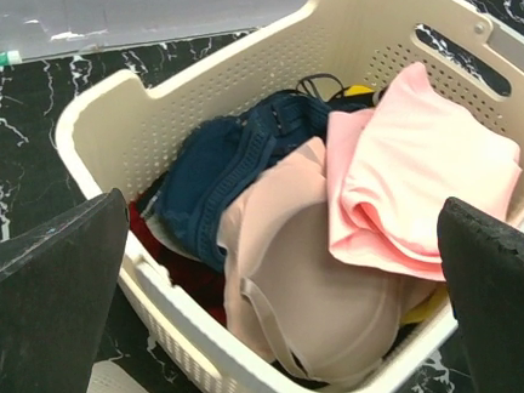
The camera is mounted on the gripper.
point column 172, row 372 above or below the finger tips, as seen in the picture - Below.
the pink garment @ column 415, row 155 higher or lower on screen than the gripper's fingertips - Higher.
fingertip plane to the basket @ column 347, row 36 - 13 inches.
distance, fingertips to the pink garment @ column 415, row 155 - 11 inches.
